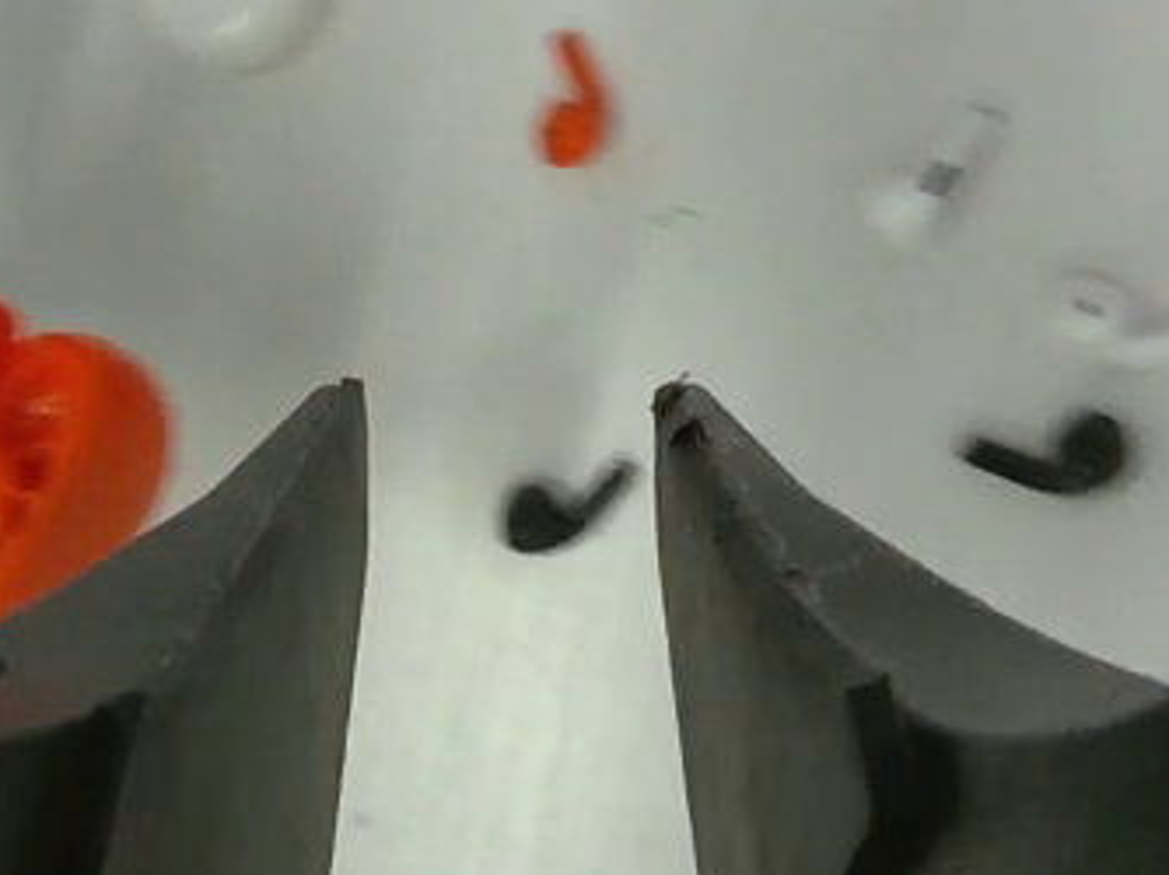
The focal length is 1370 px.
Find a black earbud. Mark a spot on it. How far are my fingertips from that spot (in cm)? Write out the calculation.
Where the fingertips would meet: at (511, 411), depth ≈ 14.9 cm
Black earbud: at (1083, 463), depth ≈ 26.7 cm
Ahead = object depth - fingertip depth = 26.7 - 14.9 = 11.8 cm
Right of the fingertips ≈ 11.1 cm
Down from the fingertips ≈ 2.4 cm
Straight-line distance = √(ahead² + right² + down²) = √(11.8² + 11.1² + 2.4²) = 16.4 cm
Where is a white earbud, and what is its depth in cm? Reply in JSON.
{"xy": [1093, 313], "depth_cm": 27.5}
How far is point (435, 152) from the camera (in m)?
0.332
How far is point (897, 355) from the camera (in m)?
0.289
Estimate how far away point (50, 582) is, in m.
0.209
